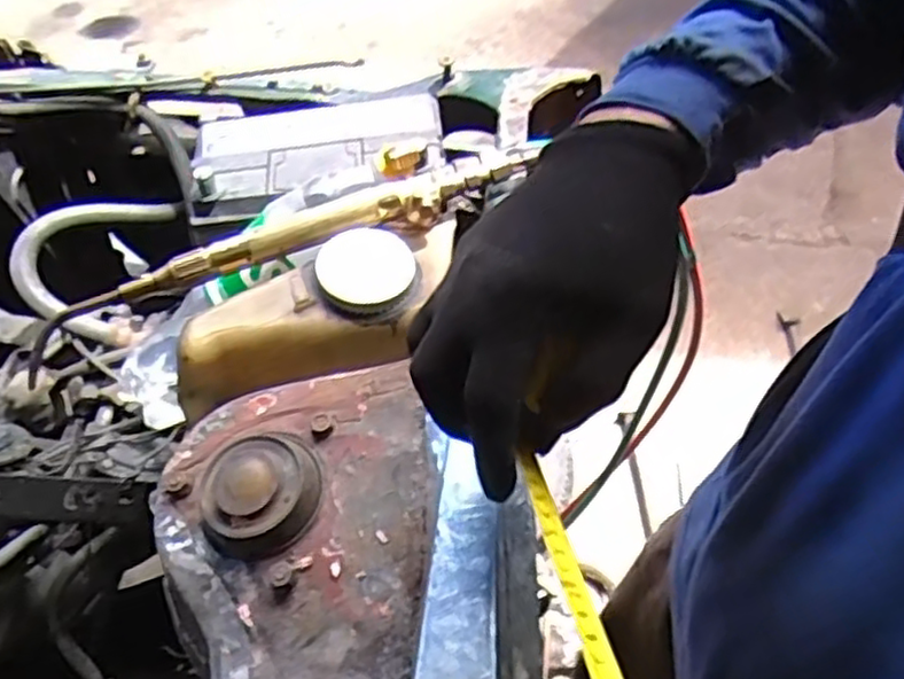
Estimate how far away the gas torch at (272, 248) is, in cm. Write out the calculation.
Edges: (28, 366), (542, 142)
Physical size ≈ 42.4 cm
Size in pixels = sqrt((542 - 28)^2 + (366 - 142)^2) = 561 px
Focal length ≈ 780 px
Depth = focal length * physical size / size in pixels = 780 * 42.4 / 561 = 59.0 cm
